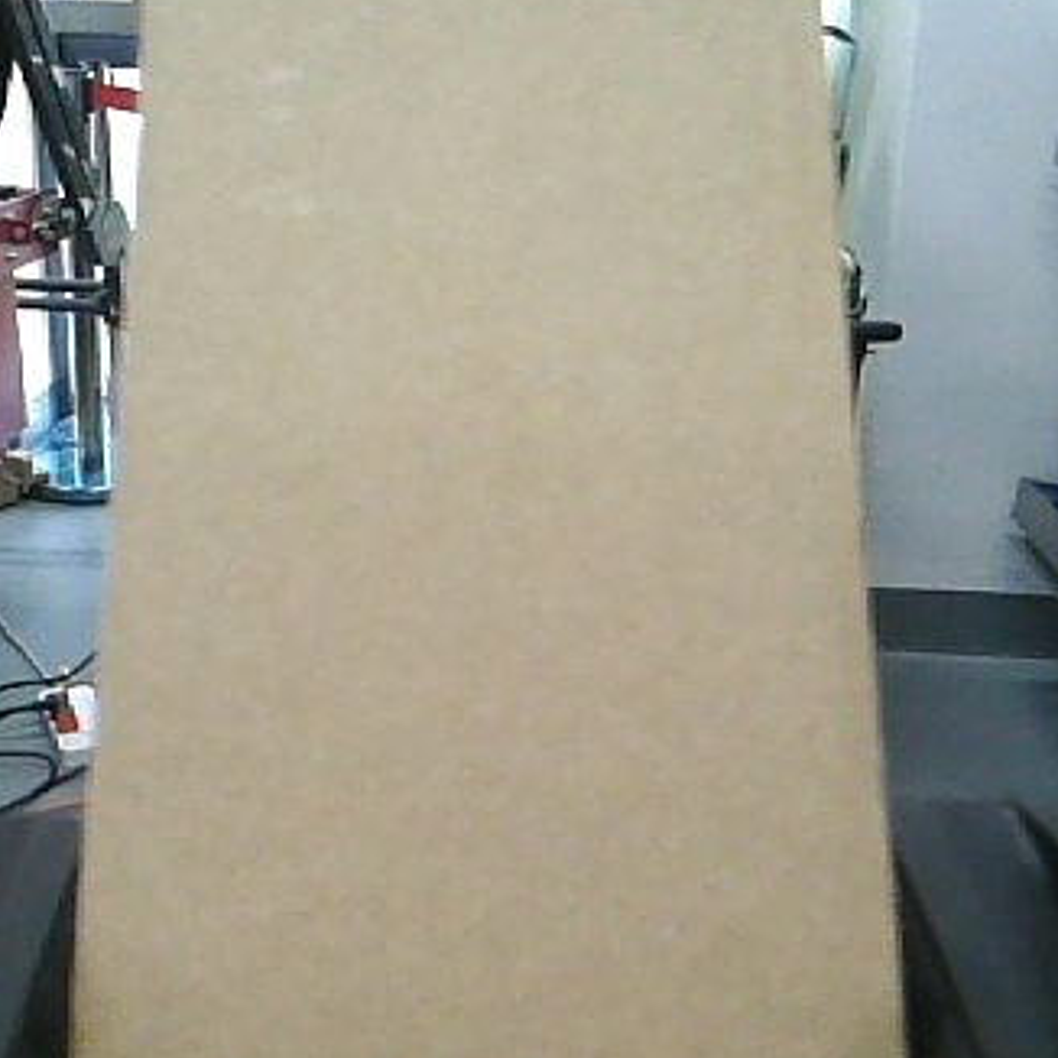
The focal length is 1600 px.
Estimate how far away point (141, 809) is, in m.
0.09
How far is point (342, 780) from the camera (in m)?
0.09
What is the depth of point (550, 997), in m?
0.08
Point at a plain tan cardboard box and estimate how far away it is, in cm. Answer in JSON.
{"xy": [481, 394], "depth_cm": 9.1}
